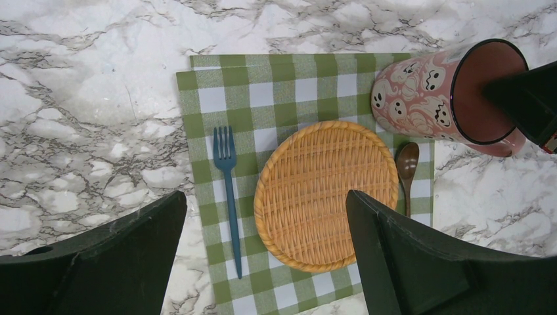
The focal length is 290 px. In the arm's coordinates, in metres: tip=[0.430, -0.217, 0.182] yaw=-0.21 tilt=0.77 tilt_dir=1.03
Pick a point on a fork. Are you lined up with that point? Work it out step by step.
Fork: pixel (223, 142)
Going straight down, the gripper lands at: (227, 156)
Error right in the image ≈ -0.003 m
Error up in the image ≈ 0.014 m
Image right, in the arm's axes = (cos(yaw), sin(yaw)) = (cos(-0.21), sin(-0.21)) = (0.978, -0.208)
Image up, in the arm's axes = (-sin(yaw), cos(yaw)) = (0.208, 0.978)
Move = error right × image right + error up × image up = -0.003 × (0.978, -0.208) + 0.014 × (0.208, 0.978) = (0.000, 0.014) m
Goal = tip + move = (0.430, -0.217) + (0.000, 0.014) = (0.430, -0.203) m
Distance to move = √(0.000² + 0.014²) = 0.014 m
Lined up (within 0.02 m)? 0.014 < 0.02, so yes
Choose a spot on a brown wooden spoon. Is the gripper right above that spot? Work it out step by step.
Brown wooden spoon: pixel (408, 153)
Going straight down, the gripper lands at: (227, 156)
Error right in the image ≈ 0.220 m
Error up in the image ≈ -0.004 m
Image right, in the arm's axes = (cos(yaw), sin(yaw)) = (cos(-0.21), sin(-0.21)) = (0.978, -0.208)
Image up, in the arm's axes = (-sin(yaw), cos(yaw)) = (0.208, 0.978)
Move = error right × image right + error up × image up = 0.220 × (0.978, -0.208) + (-0.004) × (0.208, 0.978) = (0.214, -0.050) m
Goal = tip + move = (0.430, -0.217) + (0.214, -0.050) = (0.644, -0.267) m
Distance to move = √(0.214² + (-0.050)²) = 0.220 m
Lined up (within 0.02 m)? 0.220 ≥ 0.02, so no
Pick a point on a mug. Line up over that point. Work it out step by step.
Mug: pixel (430, 104)
Going straight down, the gripper lands at: (227, 156)
Error right in the image ≈ 0.166 m
Error up in the image ≈ 0.052 m
Image right, in the arm's axes = (cos(yaw), sin(yaw)) = (cos(-0.21), sin(-0.21)) = (0.978, -0.208)
Image up, in the arm's axes = (-sin(yaw), cos(yaw)) = (0.208, 0.978)
Move = error right × image right + error up × image up = 0.166 × (0.978, -0.208) + 0.052 × (0.208, 0.978) = (0.173, 0.016) m
Goal = tip + move = (0.430, -0.217) + (0.173, 0.016) = (0.603, -0.201) m
Distance to move = √(0.173² + 0.016²) = 0.174 m
Lined up before the move (within 0.02 m)? 0.174 ≥ 0.02, so no
